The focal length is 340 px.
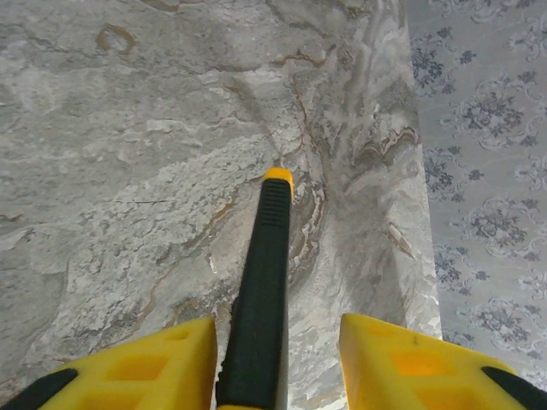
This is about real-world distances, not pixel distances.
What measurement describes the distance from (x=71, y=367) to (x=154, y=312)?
0.093m

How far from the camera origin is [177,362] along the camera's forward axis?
2.49 inches

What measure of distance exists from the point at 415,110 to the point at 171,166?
0.221 m

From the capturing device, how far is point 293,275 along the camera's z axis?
206mm

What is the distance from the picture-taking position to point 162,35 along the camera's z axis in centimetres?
14.7

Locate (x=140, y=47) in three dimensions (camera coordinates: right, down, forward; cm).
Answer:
(-5.6, -6.7, 14.1)

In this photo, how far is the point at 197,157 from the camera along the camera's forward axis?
16.1cm

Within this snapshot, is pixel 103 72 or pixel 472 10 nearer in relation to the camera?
pixel 103 72

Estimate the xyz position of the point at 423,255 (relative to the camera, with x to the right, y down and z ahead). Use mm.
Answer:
(138, 46, 308)

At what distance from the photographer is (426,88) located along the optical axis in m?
0.352

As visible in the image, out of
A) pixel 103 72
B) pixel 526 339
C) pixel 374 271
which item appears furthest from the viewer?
pixel 526 339

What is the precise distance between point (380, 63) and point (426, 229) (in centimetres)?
15.3

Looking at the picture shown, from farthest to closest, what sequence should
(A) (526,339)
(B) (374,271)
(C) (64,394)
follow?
(A) (526,339), (B) (374,271), (C) (64,394)

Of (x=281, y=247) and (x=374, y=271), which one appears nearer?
(x=281, y=247)

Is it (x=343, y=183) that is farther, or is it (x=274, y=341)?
(x=343, y=183)

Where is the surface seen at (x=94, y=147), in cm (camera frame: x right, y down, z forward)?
(-7.1, -2.3, 13.3)

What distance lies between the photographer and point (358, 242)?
24.5cm

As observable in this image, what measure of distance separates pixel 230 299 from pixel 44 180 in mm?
101

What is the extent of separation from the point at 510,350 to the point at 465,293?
0.244 feet

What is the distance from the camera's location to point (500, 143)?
0.318m

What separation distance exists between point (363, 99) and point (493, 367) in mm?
207

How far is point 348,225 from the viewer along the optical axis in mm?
237

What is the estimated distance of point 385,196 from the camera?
263mm
